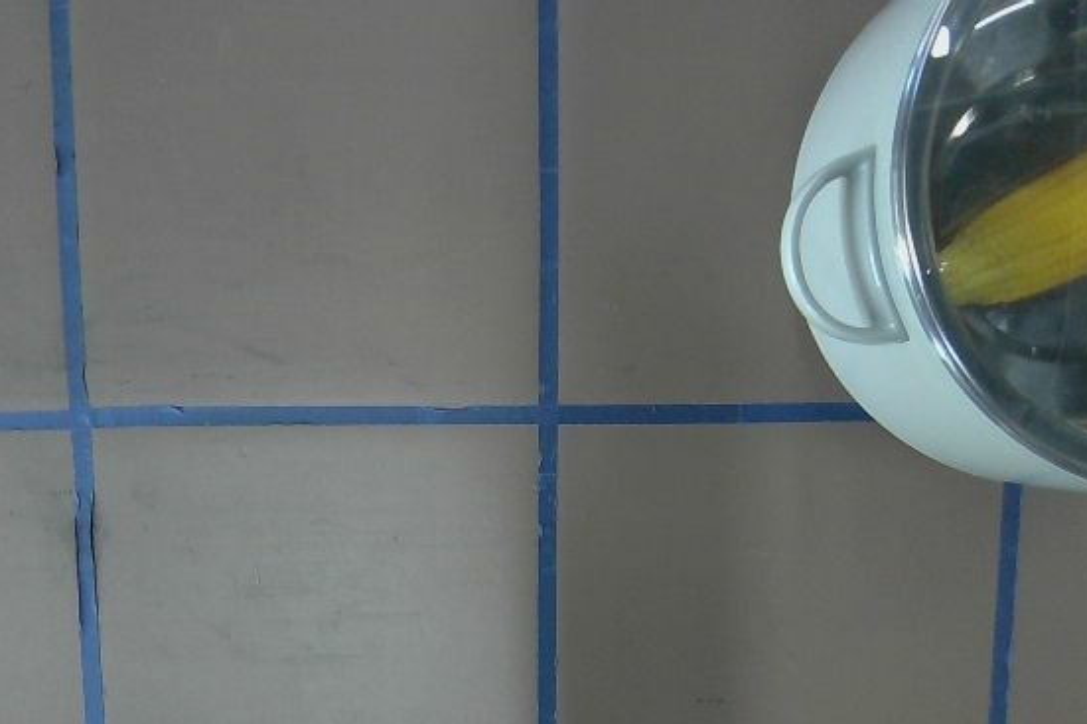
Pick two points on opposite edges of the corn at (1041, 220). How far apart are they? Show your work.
Physical size ~ 4.3 cm
Opposite edges: (1025, 186), (1070, 278)
Size in pixels = sqrt((1070 - 1025)**2 + (278 - 186)**2) = 102 px
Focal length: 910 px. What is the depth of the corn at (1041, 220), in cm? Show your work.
Depth = focal length * physical size / size in pixels = 910 * 4.3 / 102 = 38.4 cm
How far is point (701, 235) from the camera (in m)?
0.456
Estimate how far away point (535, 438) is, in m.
0.468
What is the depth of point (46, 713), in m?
0.485
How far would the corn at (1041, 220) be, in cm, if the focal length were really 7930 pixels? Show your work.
Depth = focal length * physical size / size in pixels = 7930 * 4.3 / 102 = 334.3 cm
